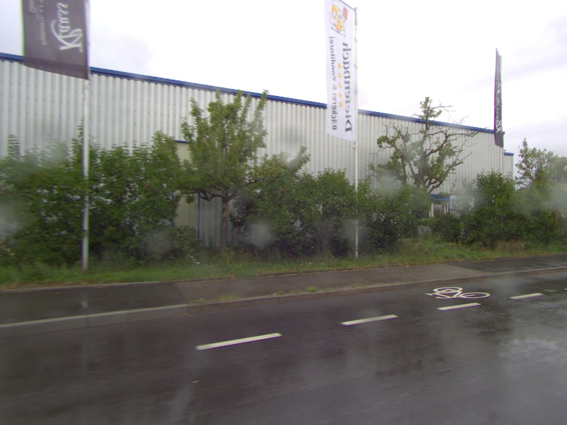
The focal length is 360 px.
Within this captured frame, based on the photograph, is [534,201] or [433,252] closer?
[433,252]

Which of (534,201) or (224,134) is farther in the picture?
(534,201)

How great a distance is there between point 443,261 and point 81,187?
9.60 m

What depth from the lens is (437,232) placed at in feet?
46.7

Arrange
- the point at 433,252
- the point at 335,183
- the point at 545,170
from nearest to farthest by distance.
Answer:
the point at 335,183 < the point at 433,252 < the point at 545,170

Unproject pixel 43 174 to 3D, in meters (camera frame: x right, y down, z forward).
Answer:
(-4.79, -0.73, 7.39)

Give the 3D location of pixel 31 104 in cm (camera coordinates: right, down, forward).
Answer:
(-756, -311, 1111)

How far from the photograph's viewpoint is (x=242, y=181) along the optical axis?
9209mm

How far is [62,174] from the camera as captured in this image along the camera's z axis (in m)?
7.33

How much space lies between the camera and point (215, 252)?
10.0 meters

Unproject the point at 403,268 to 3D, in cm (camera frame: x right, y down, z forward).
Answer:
(310, 140, 915)

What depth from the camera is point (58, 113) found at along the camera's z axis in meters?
11.3

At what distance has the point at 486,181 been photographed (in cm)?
1373

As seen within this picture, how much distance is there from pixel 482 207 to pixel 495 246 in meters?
1.54

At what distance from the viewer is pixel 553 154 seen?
988 inches

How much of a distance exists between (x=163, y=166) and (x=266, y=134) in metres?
4.71

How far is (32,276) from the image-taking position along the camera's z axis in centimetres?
715

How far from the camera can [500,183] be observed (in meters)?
13.4

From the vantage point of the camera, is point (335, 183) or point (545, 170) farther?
point (545, 170)

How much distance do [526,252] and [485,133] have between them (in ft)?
24.6

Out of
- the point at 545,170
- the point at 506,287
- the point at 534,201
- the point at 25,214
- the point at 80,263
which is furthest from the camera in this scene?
the point at 545,170

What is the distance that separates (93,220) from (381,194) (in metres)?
7.85

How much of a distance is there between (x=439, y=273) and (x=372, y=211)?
4.59 m
